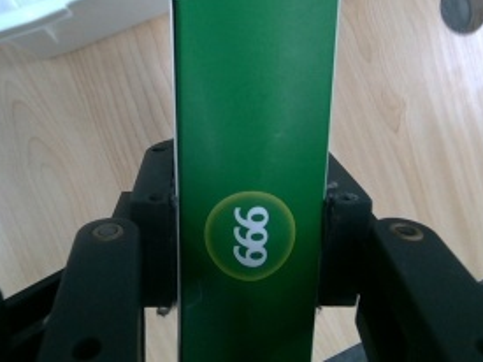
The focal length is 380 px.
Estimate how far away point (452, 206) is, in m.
0.353
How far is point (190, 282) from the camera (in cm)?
8.2
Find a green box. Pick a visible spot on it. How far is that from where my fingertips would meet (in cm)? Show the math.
Where the fingertips would meet: pixel (233, 173), depth ≈ 11.2 cm
Green box: pixel (253, 6), depth ≈ 6.9 cm
Forward = object depth - fingertip depth = 6.9 - 11.2 = -4.3 cm
Right of the fingertips ≈ 0.0 cm
Down from the fingertips ≈ -3.3 cm
Straight-line distance = √(forward² + right² + down²) = √((-4.3)² + 0.0² + (-3.3)²) = 5.4 cm
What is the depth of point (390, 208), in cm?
34.2
